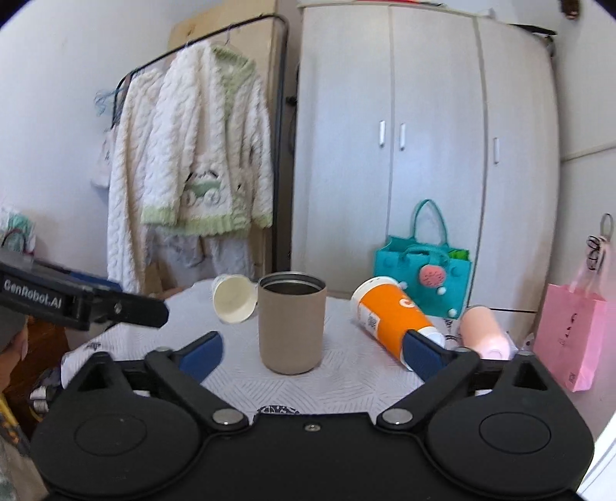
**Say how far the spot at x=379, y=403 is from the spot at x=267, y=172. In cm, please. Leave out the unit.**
88.1

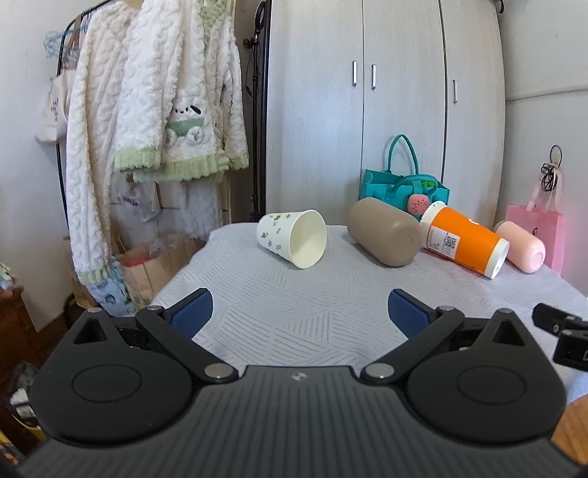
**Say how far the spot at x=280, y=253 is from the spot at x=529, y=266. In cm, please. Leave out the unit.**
38.6

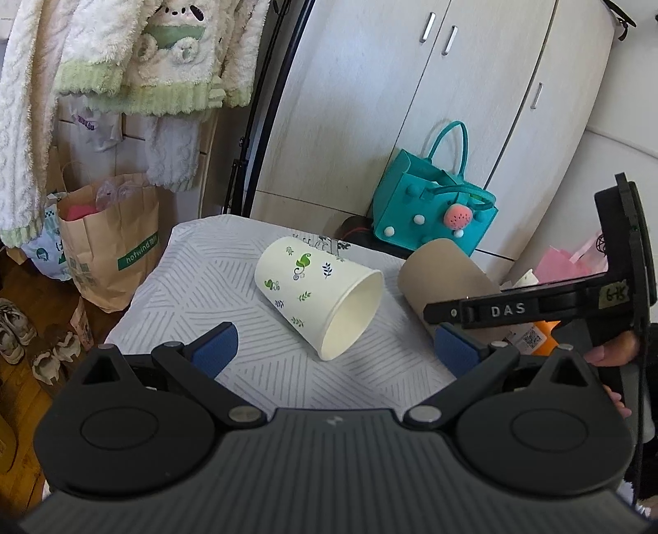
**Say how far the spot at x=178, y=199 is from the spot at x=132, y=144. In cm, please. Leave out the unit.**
26.7

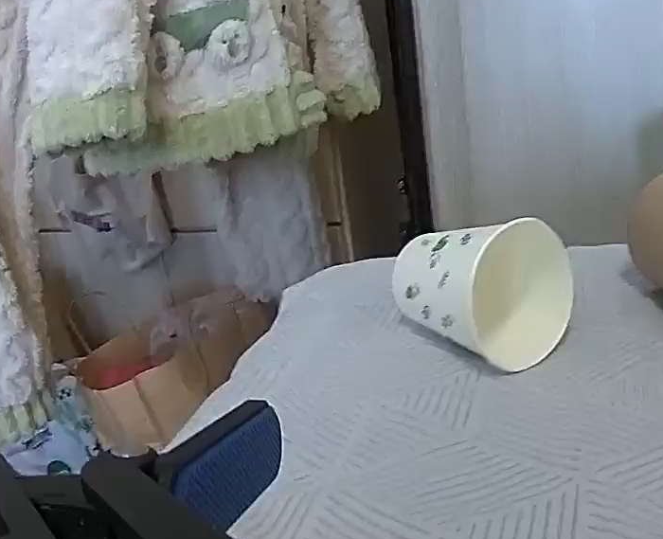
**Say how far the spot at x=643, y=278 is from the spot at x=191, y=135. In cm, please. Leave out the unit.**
46.1

